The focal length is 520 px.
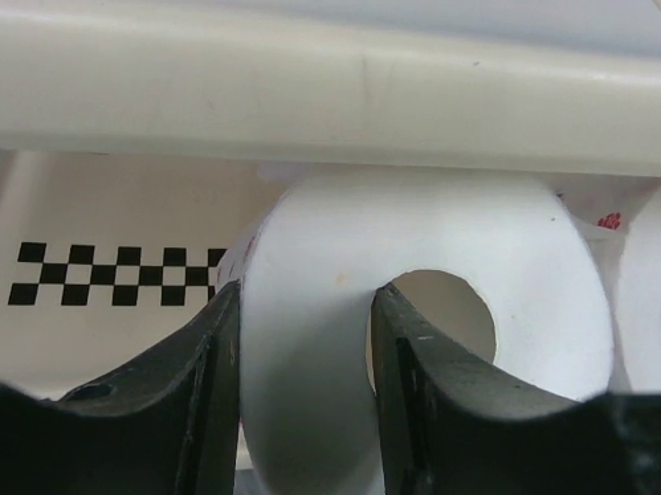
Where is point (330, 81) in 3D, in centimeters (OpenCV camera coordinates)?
(0.0, -3.0, 9.2)

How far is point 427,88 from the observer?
0.096m

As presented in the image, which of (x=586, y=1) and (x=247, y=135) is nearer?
(x=247, y=135)

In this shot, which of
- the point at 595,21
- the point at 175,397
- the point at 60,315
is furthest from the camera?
the point at 60,315

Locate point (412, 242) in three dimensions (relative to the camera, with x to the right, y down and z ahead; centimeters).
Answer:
(2.1, -0.1, 13.5)

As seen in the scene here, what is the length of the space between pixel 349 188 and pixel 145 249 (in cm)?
19.0

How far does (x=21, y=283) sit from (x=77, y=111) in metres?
0.212

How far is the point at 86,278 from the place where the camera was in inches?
10.65

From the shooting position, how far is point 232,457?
11.2 centimetres

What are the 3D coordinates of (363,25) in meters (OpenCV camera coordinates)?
(0.006, -0.040, 0.093)

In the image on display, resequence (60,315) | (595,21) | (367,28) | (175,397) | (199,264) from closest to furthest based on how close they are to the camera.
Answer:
(175,397) → (367,28) → (595,21) → (60,315) → (199,264)

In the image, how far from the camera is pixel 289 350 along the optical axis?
128mm

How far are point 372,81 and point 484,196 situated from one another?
59 mm

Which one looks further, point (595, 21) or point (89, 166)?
point (89, 166)

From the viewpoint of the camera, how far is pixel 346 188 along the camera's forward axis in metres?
0.132

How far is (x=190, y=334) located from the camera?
10.3 centimetres

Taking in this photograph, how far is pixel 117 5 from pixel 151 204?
23.3cm

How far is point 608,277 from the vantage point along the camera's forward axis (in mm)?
172

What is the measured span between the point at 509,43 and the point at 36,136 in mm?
89

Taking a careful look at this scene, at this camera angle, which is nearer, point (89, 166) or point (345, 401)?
point (345, 401)

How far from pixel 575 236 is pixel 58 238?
9.97 inches

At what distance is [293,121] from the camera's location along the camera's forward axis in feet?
0.312

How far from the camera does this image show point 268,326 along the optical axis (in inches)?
5.02
